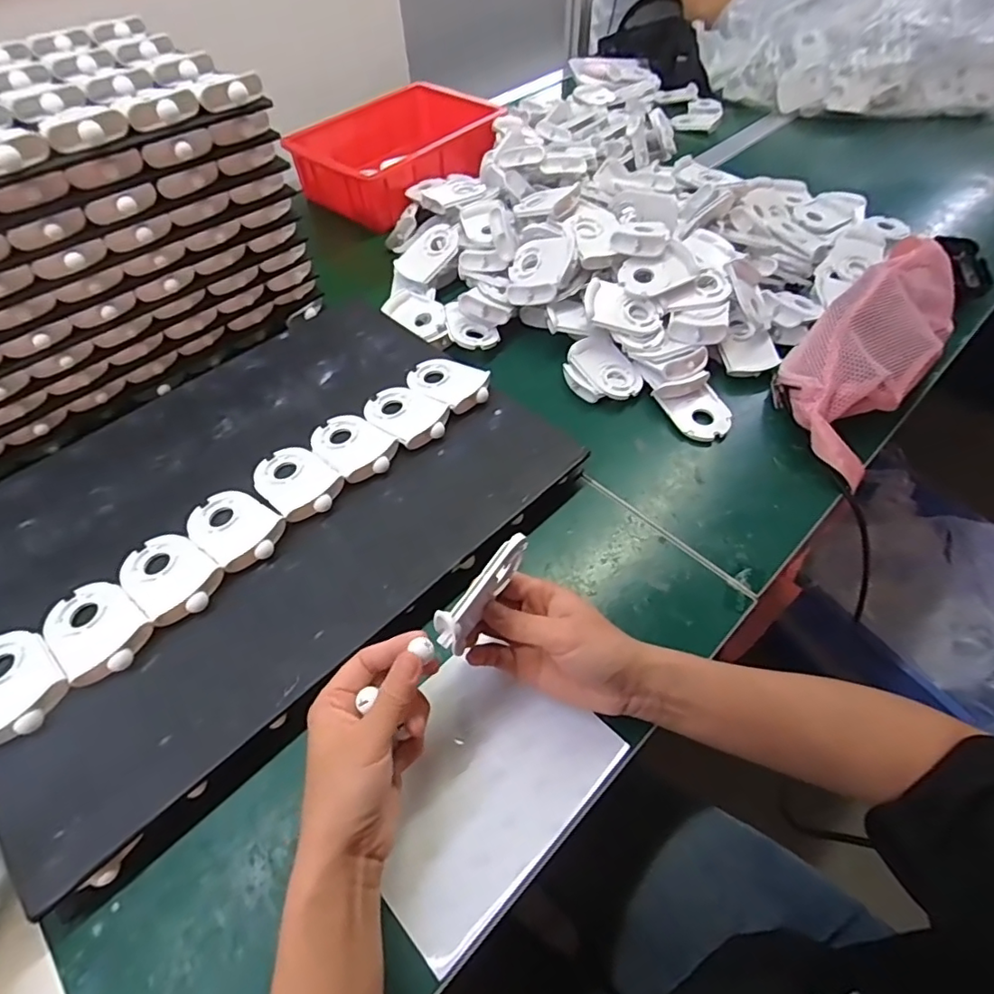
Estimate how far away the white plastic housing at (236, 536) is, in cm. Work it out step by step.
Edges: (207, 499), (270, 556)
Actual size ≈ 7.1 cm
Size in pixels = √((270 - 207)² + (556 - 499)²) = 85 px
Focal length ≈ 550 px
Depth = focal length · actual size / size in pixels = 550 · 7.1 / 85 = 45.9 cm
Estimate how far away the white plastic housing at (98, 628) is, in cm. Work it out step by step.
Edges: (54, 656), (138, 608)
Actual size ≈ 7.3 cm
Size in pixels = √((138 - 54)² + (656 - 608)²) = 97 px
Depth = focal length · actual size / size in pixels = 550 · 7.3 / 97 = 41.4 cm
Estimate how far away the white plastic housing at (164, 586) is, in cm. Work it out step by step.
Edges: (146, 542), (204, 609)
Actual size ≈ 7.0 cm
Size in pixels = √((204 - 146)² + (609 - 542)²) = 89 px
Depth = focal length · actual size / size in pixels = 550 · 7.0 / 89 = 43.3 cm
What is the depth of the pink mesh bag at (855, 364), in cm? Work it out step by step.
Edges: (941, 246), (811, 449)
Actual size ≈ 24.9 cm
Size in pixels = √((941 - 811)² + (449 - 246)²) = 241 px
Depth = focal length · actual size / size in pixels = 550 · 24.9 / 241 = 56.8 cm
